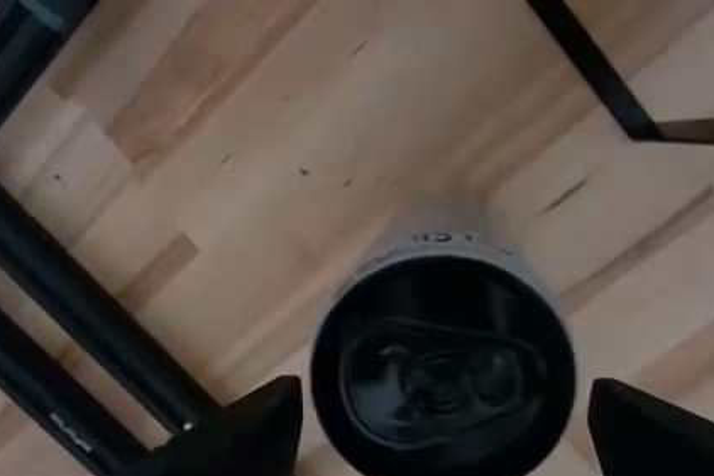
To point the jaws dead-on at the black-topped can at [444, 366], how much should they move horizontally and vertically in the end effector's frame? Relative to where the gripper currently aims, the black-topped can at [444, 366] lies 0.2 cm to the left and 0.8 cm up.
